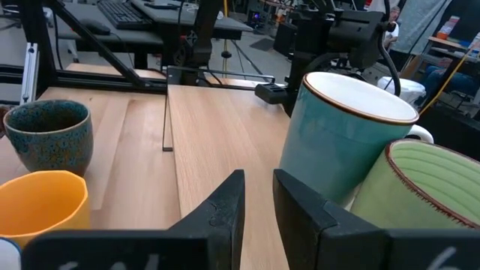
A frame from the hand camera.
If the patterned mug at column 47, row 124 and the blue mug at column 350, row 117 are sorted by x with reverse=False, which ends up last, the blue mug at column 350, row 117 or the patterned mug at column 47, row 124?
the blue mug
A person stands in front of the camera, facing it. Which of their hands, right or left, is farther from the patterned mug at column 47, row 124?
left
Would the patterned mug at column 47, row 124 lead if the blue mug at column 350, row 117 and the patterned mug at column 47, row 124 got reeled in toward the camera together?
no
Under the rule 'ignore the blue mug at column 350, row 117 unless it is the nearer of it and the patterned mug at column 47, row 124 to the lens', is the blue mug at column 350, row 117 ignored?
no
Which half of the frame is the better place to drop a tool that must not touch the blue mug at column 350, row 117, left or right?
left
